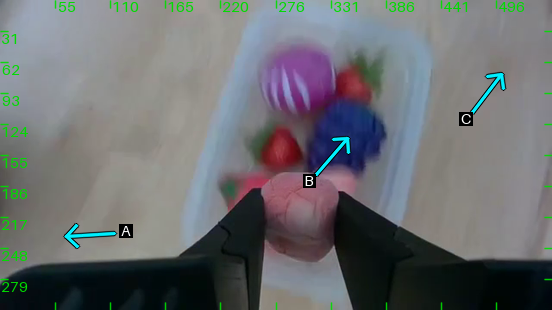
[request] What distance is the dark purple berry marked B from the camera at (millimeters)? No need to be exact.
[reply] 176
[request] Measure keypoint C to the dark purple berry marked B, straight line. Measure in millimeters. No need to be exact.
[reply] 162
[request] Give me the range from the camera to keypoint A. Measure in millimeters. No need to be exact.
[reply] 212
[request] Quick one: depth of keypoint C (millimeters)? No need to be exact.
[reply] 229
